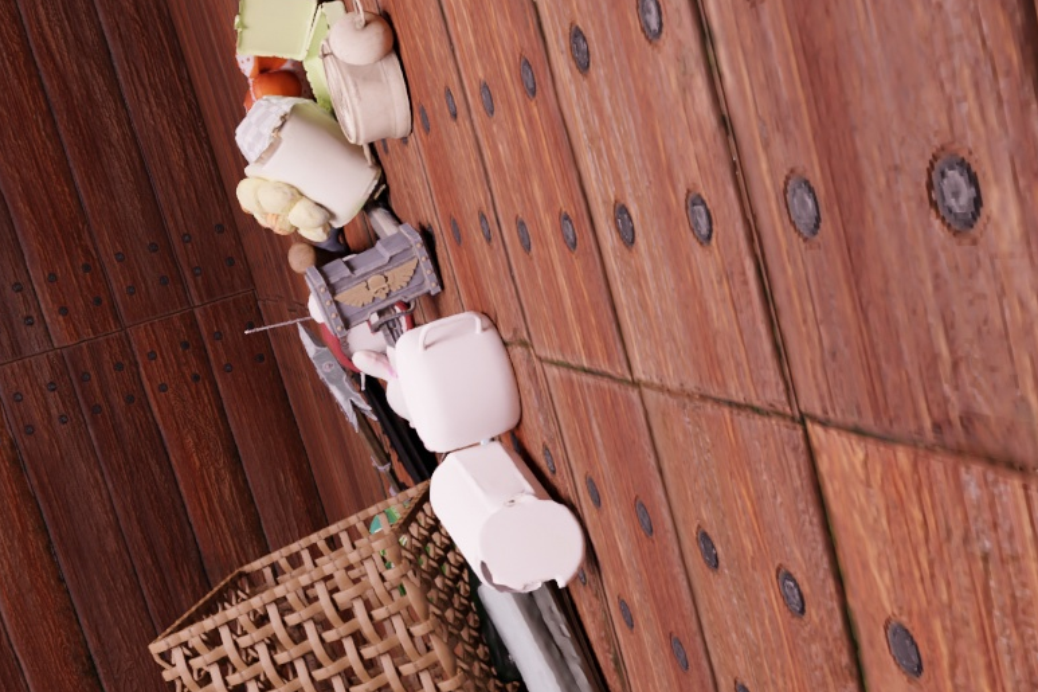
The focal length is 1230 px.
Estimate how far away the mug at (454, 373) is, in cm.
89.7
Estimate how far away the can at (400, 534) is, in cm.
137.1
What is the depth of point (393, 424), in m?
1.325
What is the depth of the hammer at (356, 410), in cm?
134.3
